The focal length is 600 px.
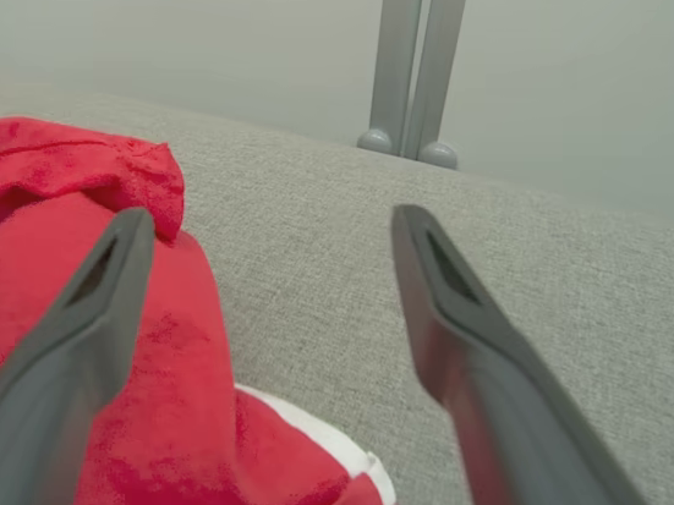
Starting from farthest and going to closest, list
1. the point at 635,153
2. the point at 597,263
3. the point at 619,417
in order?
the point at 635,153 → the point at 597,263 → the point at 619,417

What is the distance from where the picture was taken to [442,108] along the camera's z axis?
618 millimetres

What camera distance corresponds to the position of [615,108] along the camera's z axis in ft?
1.85

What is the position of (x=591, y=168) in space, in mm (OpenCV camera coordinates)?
(237, -81, 603)

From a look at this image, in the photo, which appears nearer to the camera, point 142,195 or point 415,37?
point 142,195

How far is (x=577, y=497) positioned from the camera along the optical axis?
6.6cm

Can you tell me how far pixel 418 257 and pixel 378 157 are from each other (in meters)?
0.26

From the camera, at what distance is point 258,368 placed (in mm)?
209

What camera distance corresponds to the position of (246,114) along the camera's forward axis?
2.293ft

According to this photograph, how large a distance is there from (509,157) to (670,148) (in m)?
0.13

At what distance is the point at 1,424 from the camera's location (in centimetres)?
6.5

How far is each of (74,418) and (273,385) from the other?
133 mm

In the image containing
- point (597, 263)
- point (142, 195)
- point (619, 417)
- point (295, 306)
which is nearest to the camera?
point (142, 195)

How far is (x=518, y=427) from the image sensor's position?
0.07m

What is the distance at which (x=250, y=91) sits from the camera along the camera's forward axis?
2.228 feet

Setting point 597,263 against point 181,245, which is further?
point 597,263

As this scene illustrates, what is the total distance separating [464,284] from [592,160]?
1.834 ft

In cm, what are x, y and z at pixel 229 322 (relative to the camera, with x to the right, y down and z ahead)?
(-3.9, 2.5, 22.4)

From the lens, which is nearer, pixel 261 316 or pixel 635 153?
pixel 261 316

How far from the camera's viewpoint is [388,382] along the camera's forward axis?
211 mm

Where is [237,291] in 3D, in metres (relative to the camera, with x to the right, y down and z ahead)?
(-0.039, 0.015, 0.238)

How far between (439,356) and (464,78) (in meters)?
0.55

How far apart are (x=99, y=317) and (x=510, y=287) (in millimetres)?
205
